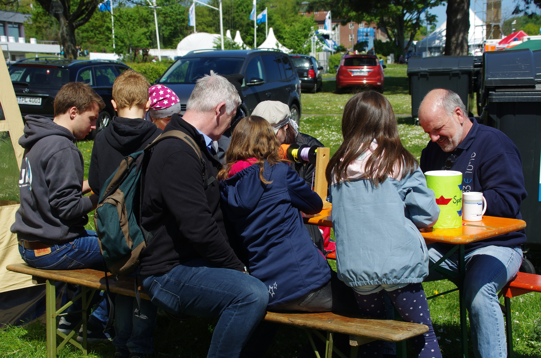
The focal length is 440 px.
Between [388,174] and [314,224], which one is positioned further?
[314,224]

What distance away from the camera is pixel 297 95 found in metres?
10.9

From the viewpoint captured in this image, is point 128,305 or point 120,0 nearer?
point 128,305

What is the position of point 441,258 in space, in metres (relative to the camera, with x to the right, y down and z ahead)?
(1.01, 0.47, 2.57)

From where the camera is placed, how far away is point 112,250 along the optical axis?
2.35 metres

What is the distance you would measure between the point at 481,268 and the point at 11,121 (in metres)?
3.64

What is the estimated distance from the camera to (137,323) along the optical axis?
268cm

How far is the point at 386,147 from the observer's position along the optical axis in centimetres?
216

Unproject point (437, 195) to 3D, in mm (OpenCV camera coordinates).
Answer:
(877, 87, 2287)

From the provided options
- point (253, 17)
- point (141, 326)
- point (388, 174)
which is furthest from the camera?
point (253, 17)

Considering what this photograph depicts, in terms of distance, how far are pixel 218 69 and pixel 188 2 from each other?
55.7 m

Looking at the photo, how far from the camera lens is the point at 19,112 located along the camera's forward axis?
12.0 ft

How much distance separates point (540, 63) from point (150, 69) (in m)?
24.0

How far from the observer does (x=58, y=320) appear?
3277 mm

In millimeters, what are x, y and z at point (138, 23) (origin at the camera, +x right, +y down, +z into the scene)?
(-15422, -18158, 50969)

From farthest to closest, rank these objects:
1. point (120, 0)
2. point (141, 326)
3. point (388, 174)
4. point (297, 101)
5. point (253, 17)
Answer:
point (253, 17) > point (120, 0) > point (297, 101) > point (141, 326) > point (388, 174)

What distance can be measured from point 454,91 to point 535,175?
7.23 m

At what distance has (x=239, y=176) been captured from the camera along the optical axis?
2.28 meters

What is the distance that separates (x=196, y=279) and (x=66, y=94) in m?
1.60

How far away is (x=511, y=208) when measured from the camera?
2.61 metres

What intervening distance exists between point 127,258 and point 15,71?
8.97m

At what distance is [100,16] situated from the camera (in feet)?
102

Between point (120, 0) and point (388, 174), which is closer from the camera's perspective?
point (388, 174)
